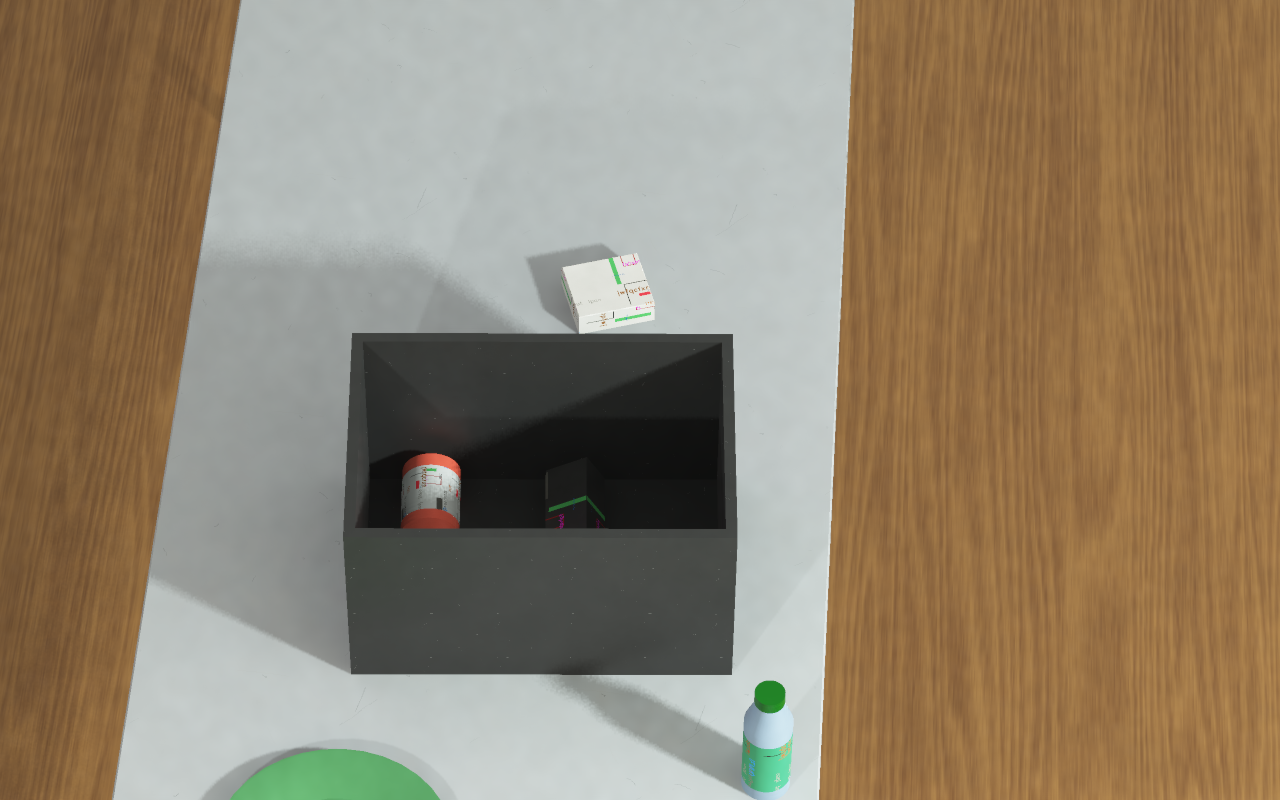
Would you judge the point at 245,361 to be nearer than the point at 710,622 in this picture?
No

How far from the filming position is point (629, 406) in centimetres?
485.4

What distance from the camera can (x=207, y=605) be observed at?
15.867ft

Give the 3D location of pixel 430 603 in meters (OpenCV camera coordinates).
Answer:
(-0.205, 0.199, 4.695)

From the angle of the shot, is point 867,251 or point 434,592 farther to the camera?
point 867,251

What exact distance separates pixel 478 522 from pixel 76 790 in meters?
0.968

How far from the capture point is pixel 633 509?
16.135 feet

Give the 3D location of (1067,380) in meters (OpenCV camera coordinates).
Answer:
(0.543, -0.025, 6.088)

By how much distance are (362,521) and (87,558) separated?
1.181 m

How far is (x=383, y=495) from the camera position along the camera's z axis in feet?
16.163

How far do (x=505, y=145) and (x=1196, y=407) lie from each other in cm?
121.1

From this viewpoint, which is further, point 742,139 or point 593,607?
point 742,139

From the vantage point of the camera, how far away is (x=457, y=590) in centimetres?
467.9

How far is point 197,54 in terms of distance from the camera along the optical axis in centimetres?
644.2

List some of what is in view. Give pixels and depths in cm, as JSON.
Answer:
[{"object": "bottle", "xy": [767, 743], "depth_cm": 461.5}]

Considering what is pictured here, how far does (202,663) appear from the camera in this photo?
4.789m

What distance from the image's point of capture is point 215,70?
6.423m

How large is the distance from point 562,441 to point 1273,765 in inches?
48.24
